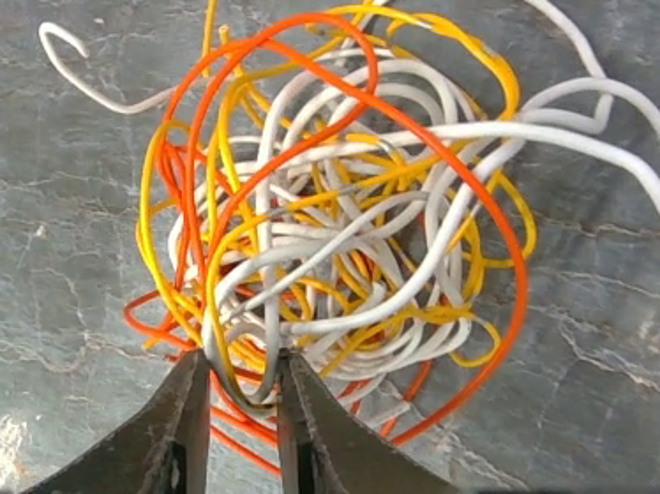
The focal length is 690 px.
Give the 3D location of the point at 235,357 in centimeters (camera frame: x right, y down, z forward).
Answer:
(-2.3, 2.6, 16.3)

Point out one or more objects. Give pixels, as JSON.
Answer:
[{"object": "cables", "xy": [341, 194]}]

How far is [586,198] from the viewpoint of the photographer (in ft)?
0.572

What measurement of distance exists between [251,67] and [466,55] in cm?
5.9

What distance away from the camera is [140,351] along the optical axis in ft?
0.716

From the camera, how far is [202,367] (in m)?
0.136

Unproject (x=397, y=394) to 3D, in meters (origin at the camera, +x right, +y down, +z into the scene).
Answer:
(0.018, 0.040, 0.190)

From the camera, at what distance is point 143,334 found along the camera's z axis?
217 mm

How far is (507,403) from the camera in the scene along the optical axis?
0.181 meters

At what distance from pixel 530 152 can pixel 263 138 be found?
6.6 centimetres

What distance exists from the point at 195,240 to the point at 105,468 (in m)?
0.081

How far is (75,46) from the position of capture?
0.225m

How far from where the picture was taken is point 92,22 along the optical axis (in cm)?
22.2

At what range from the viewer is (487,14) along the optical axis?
0.181 metres

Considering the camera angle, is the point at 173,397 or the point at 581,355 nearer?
the point at 173,397

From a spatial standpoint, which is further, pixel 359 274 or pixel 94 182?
pixel 94 182

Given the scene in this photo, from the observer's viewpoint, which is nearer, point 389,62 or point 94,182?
point 389,62

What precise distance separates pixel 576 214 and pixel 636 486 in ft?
0.220
